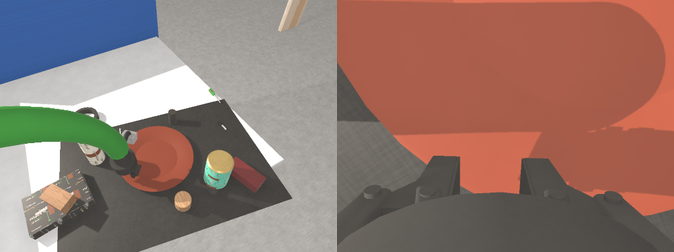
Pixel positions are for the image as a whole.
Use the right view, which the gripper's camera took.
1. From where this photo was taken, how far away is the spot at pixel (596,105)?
13.8 cm
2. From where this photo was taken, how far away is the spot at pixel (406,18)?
11.1 cm
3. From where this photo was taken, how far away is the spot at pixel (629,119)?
13.9 cm
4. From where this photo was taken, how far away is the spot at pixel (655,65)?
13.4 cm
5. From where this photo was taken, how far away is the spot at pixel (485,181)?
13.1 cm
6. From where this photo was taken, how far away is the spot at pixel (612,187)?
14.0 cm
